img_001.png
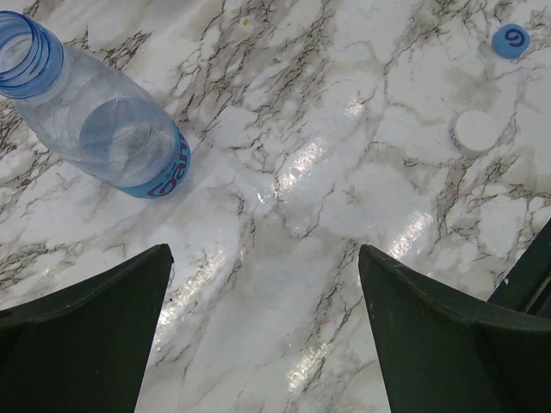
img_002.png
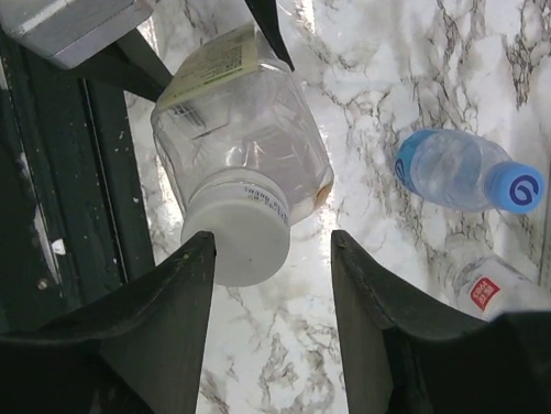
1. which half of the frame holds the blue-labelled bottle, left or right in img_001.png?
left
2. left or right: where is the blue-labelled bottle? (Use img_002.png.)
right
